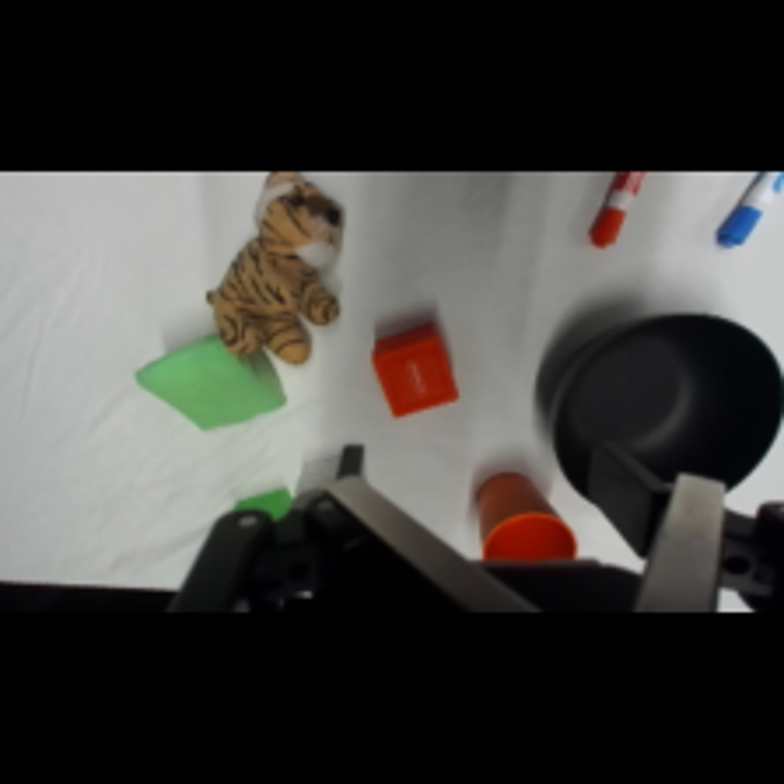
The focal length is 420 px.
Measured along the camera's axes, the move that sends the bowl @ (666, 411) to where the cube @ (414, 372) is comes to 0.24 m to the left, 0.03 m up and 0.05 m back.
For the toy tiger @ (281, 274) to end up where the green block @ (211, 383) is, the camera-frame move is 0.07 m to the left, 0.08 m down and 0.04 m forward.
